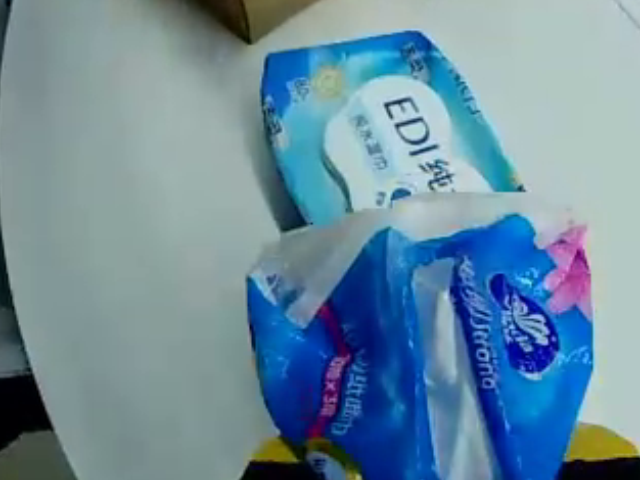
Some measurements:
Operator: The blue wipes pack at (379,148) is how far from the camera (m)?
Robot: around 0.211 metres
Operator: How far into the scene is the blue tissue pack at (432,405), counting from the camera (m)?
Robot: around 0.069 metres
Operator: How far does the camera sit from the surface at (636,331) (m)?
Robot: around 0.214 metres
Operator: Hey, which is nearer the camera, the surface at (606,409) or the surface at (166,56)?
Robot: the surface at (606,409)
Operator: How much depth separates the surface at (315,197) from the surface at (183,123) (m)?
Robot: around 0.068 metres
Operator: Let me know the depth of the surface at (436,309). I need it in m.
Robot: around 0.075 metres
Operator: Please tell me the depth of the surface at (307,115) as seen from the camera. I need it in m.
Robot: around 0.218 metres
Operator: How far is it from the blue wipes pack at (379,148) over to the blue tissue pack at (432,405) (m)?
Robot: around 0.160 metres
